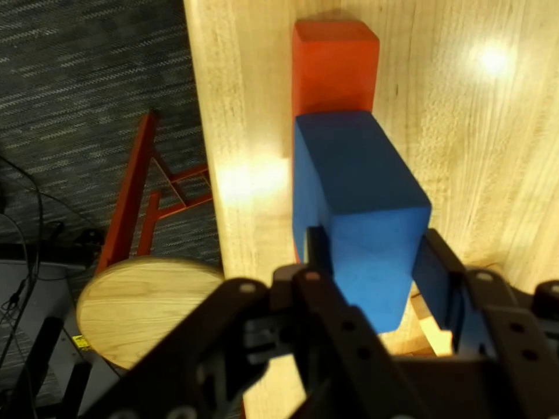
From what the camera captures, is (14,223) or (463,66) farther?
(14,223)

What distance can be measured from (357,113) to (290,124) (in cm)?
6.9

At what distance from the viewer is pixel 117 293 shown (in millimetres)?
766

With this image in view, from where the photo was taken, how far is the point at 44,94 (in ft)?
3.978

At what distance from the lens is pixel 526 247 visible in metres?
0.323

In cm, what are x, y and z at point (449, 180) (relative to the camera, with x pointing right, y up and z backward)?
(11.5, 1.9, -28.3)

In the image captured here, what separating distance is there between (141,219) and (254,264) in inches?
47.89

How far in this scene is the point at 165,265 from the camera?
0.738 metres

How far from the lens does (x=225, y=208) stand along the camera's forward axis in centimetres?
29.4

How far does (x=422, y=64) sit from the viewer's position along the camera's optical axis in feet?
0.772

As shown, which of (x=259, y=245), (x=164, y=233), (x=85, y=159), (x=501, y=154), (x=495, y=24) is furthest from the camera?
(x=164, y=233)

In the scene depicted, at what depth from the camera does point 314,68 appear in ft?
0.650

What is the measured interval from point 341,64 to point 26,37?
1.200 m

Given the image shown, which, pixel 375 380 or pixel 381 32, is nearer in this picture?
pixel 375 380

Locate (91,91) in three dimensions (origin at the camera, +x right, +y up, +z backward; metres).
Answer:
(-0.526, 0.333, -1.222)

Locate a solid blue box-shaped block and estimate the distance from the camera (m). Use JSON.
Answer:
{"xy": [364, 191], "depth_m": 0.151}

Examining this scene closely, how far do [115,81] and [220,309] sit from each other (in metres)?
1.251

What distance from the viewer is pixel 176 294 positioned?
2.552 feet
